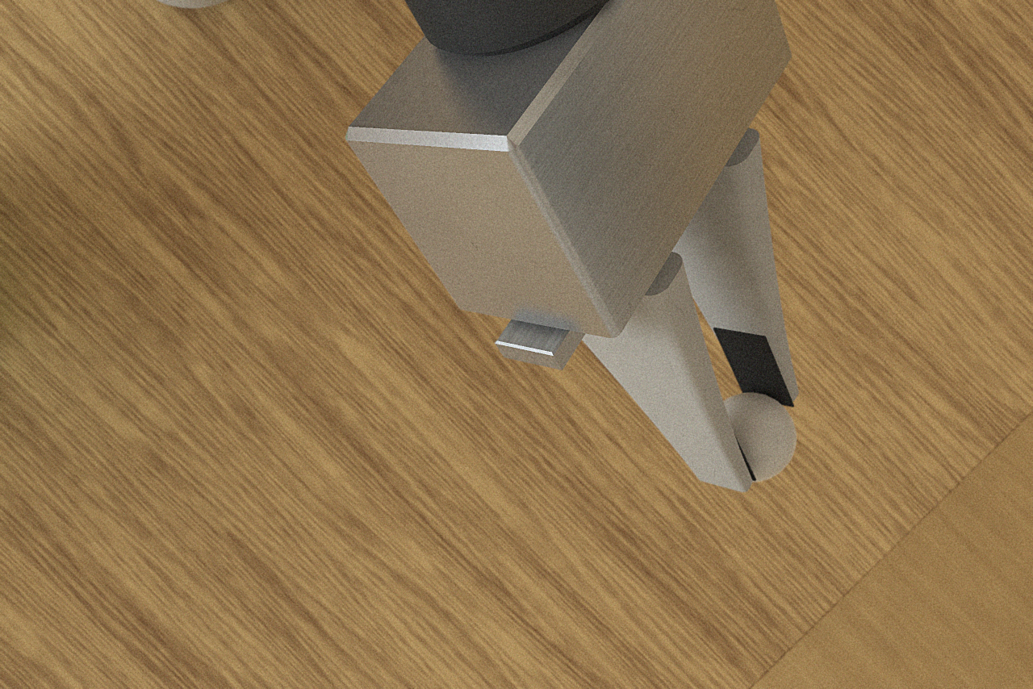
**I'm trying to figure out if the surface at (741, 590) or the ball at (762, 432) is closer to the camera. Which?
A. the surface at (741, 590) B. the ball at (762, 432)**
B.

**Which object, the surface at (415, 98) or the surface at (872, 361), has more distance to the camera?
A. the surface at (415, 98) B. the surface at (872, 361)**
B.

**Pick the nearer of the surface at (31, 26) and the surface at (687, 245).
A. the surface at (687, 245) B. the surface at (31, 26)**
A.

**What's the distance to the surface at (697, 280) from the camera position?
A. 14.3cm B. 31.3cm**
B.

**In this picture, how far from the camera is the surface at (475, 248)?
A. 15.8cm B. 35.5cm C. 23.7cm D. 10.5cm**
C.

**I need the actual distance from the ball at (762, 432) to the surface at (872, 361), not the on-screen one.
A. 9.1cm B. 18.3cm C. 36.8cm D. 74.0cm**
C.

